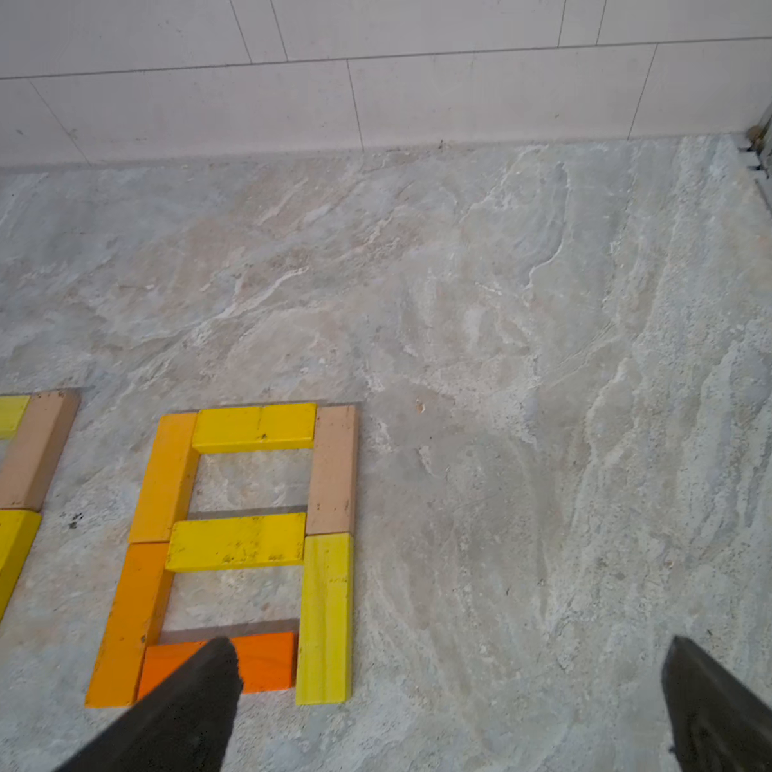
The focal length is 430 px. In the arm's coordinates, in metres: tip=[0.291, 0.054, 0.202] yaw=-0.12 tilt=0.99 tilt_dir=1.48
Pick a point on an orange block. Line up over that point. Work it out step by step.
Orange block: pixel (142, 593)
Going straight down, the gripper lands at: (460, 672)
Gap right in the image: about -0.205 m
Gap up in the image: about 0.040 m
Image right, in the arm's axes = (cos(yaw), sin(yaw)) = (cos(-0.12), sin(-0.12)) = (0.993, -0.120)
Image up, in the arm's axes = (-sin(yaw), cos(yaw)) = (0.120, 0.993)
Move = gap right * image right + gap up * image up = -0.205 * (0.993, -0.120) + 0.040 * (0.120, 0.993) = (-0.199, 0.064) m
New position = tip + move = (0.291, 0.054) + (-0.199, 0.064) = (0.092, 0.118) m
Distance to move = sqrt((-0.199)^2 + 0.064^2) = 0.209 m
Lined up to begin with (within 0.02 m)? 0.209 >= 0.02, so no
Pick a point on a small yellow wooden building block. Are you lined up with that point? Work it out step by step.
Small yellow wooden building block: pixel (228, 542)
Going straight down, the gripper lands at: (460, 672)
Gap right in the image: about -0.155 m
Gap up in the image: about 0.070 m
Image right, in the arm's axes = (cos(yaw), sin(yaw)) = (cos(-0.12), sin(-0.12)) = (0.993, -0.120)
Image up, in the arm's axes = (-sin(yaw), cos(yaw)) = (0.120, 0.993)
Move = gap right * image right + gap up * image up = -0.155 * (0.993, -0.120) + 0.070 * (0.120, 0.993) = (-0.146, 0.088) m
New position = tip + move = (0.291, 0.054) + (-0.146, 0.088) = (0.145, 0.142) m
Distance to move = sqrt((-0.146)^2 + 0.088^2) = 0.170 m
Lined up (within 0.02 m)? 0.170 >= 0.02, so no
